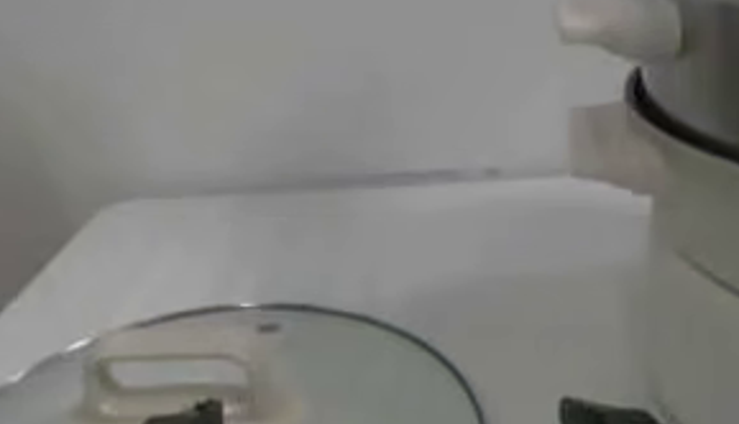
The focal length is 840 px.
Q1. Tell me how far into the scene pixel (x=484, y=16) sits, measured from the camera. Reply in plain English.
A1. Close to 65.7 cm.

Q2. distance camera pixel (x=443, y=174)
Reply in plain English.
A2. It's about 70.8 cm away.

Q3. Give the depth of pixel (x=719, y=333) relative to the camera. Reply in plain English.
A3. Maybe 33.3 cm.

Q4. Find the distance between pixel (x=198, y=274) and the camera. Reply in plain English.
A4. About 58.6 cm from the camera.

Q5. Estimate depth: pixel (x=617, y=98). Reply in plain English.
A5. About 67.3 cm from the camera.

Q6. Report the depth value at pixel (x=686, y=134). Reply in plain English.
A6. I'd say 32.3 cm.

